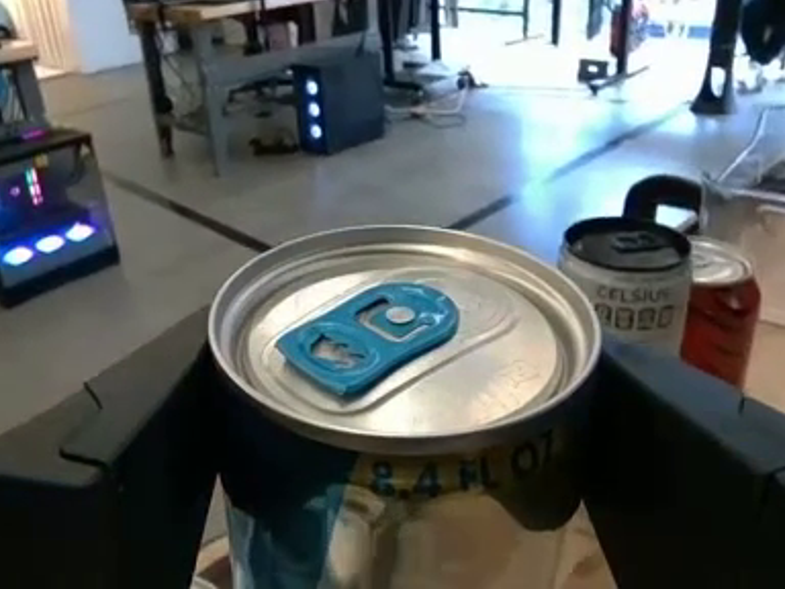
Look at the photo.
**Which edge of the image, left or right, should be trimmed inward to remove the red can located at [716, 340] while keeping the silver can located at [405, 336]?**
right

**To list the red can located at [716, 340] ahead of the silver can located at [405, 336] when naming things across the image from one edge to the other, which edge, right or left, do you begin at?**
right

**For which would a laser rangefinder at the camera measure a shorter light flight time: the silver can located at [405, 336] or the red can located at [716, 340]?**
the silver can

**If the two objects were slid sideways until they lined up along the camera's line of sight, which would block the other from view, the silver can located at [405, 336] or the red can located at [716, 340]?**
the silver can

